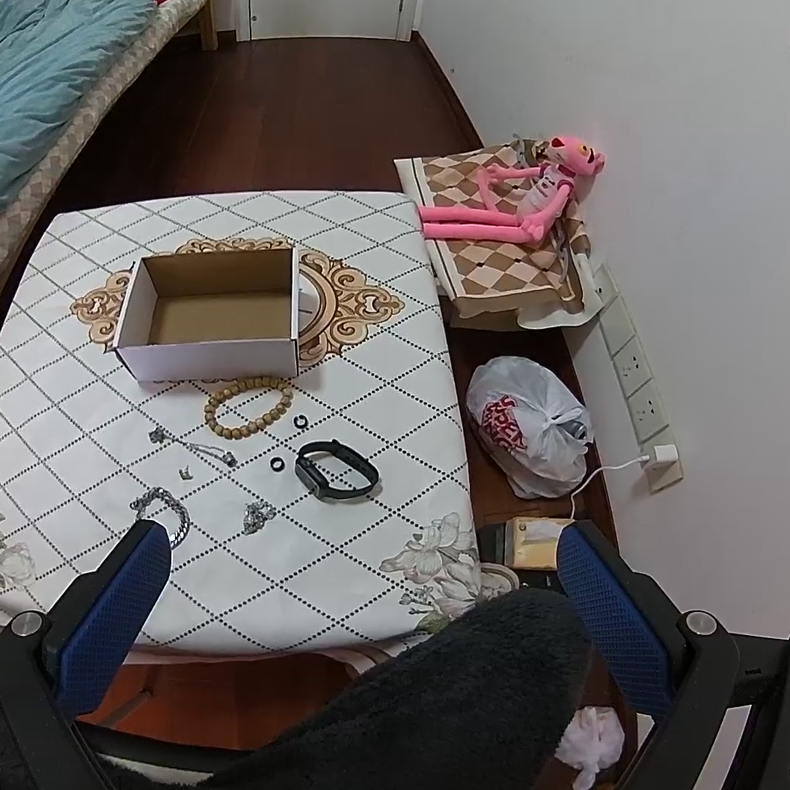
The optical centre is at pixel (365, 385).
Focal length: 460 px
What is the 3D position of the black watch relative to the camera, given as x, y, z in centimetres with axes x right, y up, z backward? -> -4.8, -7.7, -41.6
Identify the pink plush toy and give its position relative to the camera as x, y, z in centimetres, using the axes x right, y up, z backward. -> 40.6, 46.2, -76.5
